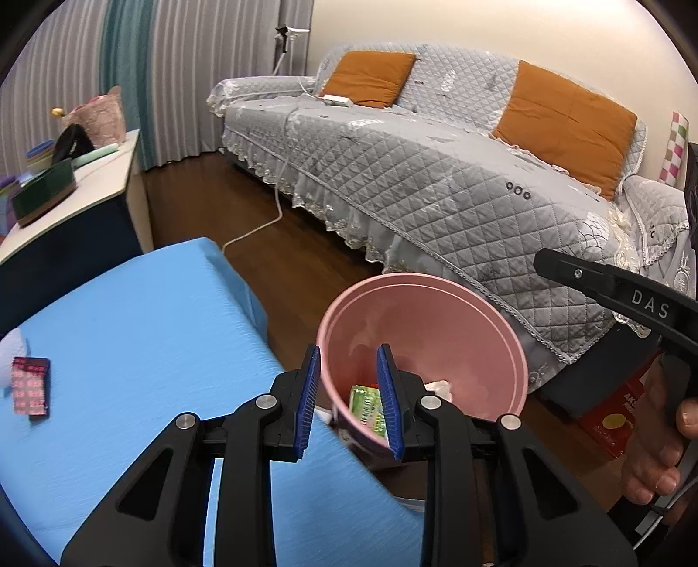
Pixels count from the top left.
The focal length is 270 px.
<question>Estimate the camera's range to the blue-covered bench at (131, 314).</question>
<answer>21.6 centimetres</answer>
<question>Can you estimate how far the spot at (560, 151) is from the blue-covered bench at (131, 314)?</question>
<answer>110.6 centimetres</answer>
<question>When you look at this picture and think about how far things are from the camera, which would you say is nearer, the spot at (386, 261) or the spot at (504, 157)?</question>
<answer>the spot at (504, 157)</answer>
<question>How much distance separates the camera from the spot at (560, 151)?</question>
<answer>59.5 centimetres</answer>
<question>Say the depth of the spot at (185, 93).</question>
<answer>131.0 centimetres</answer>
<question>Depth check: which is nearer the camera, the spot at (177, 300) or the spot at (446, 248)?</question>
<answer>the spot at (177, 300)</answer>
